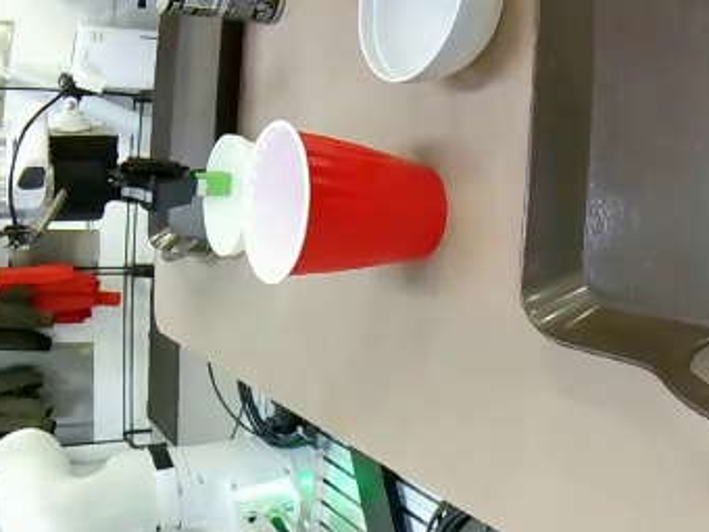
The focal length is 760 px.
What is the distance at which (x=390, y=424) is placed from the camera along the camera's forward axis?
53.3 centimetres

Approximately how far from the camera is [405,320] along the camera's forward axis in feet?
1.706

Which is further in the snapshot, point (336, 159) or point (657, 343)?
point (336, 159)

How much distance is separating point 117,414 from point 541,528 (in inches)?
173.24

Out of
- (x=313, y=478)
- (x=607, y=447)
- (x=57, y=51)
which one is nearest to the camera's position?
(x=607, y=447)

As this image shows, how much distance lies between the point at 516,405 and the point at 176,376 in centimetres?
398.9

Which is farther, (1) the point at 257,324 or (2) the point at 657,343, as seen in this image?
(1) the point at 257,324

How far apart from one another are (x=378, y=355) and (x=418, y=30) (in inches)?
9.14

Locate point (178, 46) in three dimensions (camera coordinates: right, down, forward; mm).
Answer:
(-246, -314, 1024)

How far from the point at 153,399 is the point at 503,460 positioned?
4.348 m

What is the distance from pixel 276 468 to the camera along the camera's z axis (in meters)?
0.961

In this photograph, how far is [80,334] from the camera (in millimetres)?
4333

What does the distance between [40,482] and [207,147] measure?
450 millimetres

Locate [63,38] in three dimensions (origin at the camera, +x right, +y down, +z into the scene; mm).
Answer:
(-1758, -1428, 4274)

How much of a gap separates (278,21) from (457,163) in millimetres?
339

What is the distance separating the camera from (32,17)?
4199 mm

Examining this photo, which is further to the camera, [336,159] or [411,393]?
[411,393]

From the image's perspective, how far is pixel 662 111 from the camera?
1.073ft

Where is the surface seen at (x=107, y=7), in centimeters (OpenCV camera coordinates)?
(-151.9, -164.2, 437.6)

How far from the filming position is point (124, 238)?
14.288ft

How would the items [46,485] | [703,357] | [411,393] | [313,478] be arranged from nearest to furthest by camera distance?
1. [703,357]
2. [411,393]
3. [46,485]
4. [313,478]

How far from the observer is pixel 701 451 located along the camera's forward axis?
30.4 centimetres

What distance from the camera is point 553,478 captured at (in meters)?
0.385
